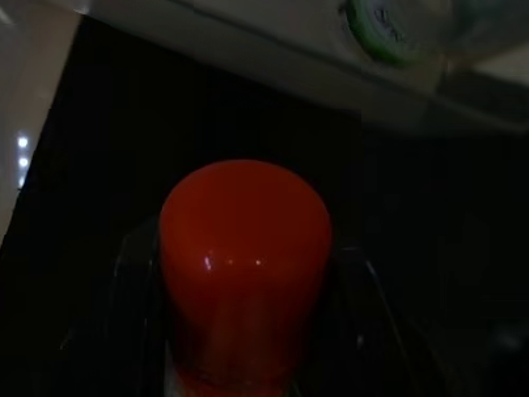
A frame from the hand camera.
From the image, estimate how long the red cap really is. (Unit: cm) Tell me briefly.
About 3.7 cm, I think.
will need to grip the red cap, how wide is it
(Unit: cm) Tell me briefly.
My estimate is 2.2 cm.
